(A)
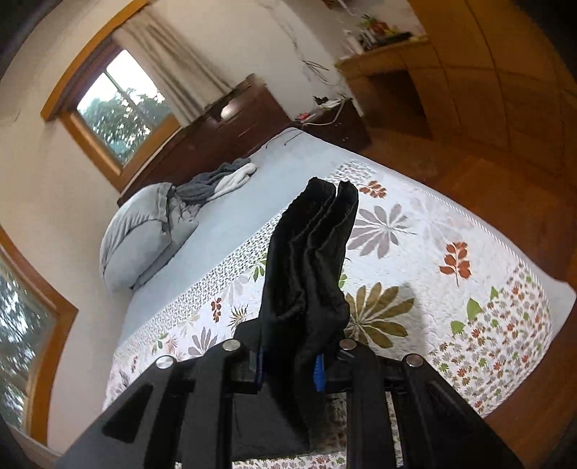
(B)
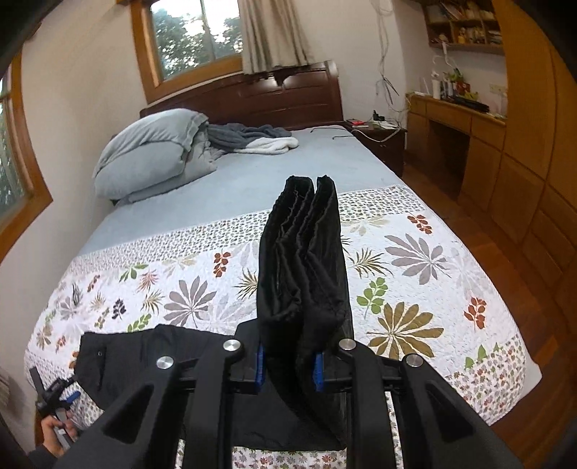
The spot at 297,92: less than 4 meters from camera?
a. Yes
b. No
a.
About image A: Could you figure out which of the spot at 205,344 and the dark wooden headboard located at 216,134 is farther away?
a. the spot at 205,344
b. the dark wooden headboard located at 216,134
b.
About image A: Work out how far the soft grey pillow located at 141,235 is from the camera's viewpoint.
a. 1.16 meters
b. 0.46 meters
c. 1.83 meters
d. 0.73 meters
a.
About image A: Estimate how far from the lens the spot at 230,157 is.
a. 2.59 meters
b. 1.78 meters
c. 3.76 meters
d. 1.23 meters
b.
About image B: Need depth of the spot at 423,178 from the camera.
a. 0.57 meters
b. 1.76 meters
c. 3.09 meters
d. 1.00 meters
b.
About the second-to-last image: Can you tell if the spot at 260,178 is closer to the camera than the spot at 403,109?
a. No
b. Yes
b.
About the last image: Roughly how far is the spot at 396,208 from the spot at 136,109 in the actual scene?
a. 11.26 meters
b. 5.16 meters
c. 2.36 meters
c.
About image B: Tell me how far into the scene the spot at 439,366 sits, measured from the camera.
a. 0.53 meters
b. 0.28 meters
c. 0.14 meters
b.
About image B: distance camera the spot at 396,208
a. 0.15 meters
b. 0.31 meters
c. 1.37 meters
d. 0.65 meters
d.
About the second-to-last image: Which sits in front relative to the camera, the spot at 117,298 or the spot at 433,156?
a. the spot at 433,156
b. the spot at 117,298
a.
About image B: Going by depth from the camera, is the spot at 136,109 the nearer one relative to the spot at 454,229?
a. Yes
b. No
b.
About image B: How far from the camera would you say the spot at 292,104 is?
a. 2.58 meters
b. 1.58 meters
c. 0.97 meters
b.
